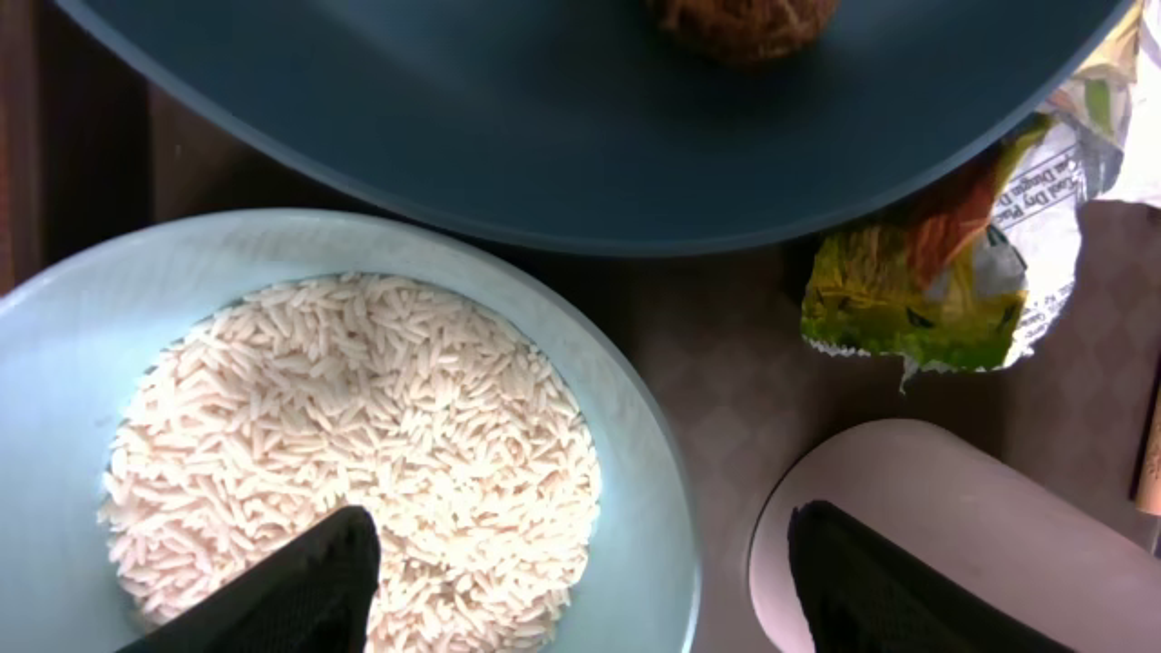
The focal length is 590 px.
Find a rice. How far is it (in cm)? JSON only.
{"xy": [356, 392], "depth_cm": 11.4}
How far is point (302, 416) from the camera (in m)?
0.11
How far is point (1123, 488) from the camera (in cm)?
17.0
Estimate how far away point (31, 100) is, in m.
0.11
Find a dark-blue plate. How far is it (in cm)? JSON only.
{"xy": [517, 118], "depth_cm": 11.2}
